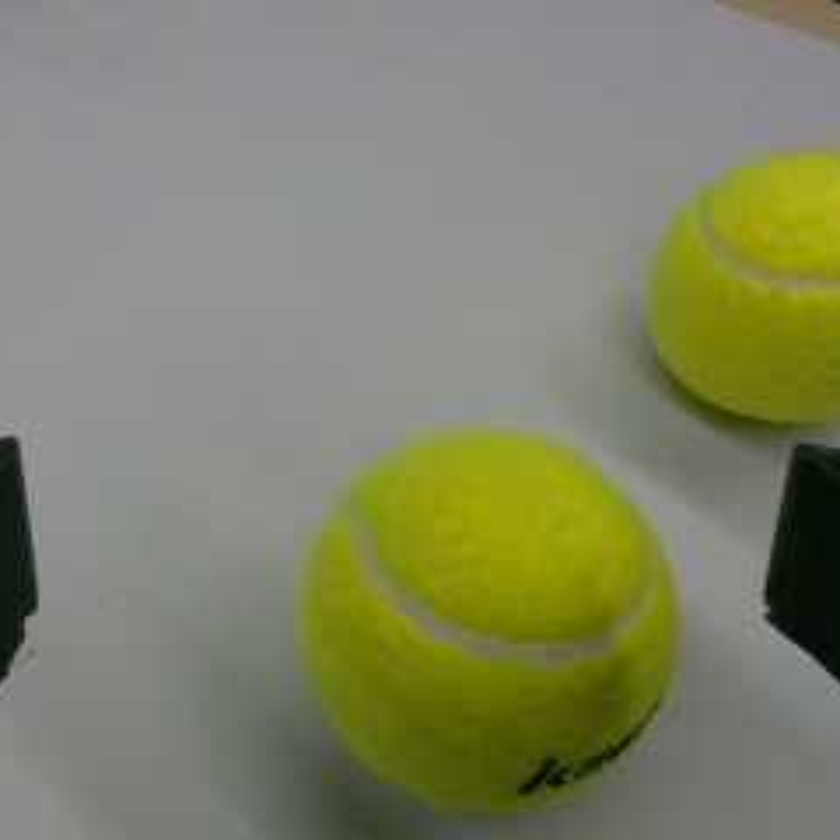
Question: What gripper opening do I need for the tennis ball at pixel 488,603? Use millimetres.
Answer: ~60 millimetres.

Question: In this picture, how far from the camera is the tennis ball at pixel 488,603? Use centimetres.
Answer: ~10.9 centimetres.

